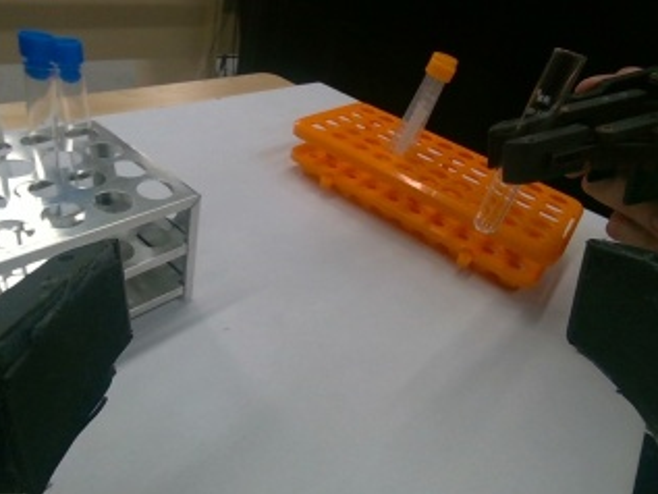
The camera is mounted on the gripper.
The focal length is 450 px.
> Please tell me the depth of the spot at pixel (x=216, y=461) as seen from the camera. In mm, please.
198 mm.
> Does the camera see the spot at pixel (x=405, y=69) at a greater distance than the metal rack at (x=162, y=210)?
Yes.
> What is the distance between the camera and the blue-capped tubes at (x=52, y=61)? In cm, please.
21.8 cm.
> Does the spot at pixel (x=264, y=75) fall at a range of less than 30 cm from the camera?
No.
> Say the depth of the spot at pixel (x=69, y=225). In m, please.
0.188 m.
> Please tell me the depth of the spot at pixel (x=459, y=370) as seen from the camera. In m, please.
0.281 m.
